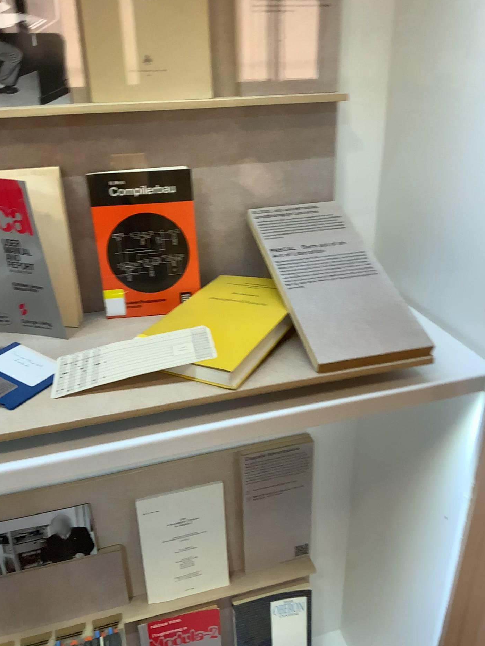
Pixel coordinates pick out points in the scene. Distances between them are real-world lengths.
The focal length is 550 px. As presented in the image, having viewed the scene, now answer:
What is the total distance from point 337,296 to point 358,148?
313 mm

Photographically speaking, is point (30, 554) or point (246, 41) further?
point (30, 554)

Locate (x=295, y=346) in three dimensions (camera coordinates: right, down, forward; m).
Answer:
(0.07, 0.03, 0.68)

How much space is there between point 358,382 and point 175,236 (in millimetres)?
328

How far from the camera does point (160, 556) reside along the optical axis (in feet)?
3.65

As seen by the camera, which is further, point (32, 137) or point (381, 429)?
point (381, 429)

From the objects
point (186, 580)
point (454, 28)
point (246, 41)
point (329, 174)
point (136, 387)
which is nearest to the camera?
point (136, 387)

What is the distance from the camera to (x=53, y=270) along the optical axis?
0.74m

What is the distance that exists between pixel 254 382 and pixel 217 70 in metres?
0.42

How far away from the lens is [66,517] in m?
1.02

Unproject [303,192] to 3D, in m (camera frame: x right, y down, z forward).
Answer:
(0.10, -0.20, 0.86)

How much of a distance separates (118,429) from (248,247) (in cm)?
38

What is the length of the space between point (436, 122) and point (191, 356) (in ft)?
1.55

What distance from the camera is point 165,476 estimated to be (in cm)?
107

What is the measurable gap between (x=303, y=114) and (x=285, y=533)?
0.85 m

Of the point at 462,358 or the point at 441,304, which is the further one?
the point at 441,304

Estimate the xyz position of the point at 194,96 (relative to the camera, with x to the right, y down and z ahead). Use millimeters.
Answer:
(-65, -304, 735)

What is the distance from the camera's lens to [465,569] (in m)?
0.83

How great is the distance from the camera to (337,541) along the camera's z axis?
1303mm

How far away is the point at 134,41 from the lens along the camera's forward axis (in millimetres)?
703

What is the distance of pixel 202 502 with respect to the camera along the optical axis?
109cm

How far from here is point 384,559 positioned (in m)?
1.11

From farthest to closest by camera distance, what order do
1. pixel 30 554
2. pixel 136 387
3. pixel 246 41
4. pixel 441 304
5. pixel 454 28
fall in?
pixel 30 554 > pixel 441 304 > pixel 246 41 > pixel 454 28 > pixel 136 387
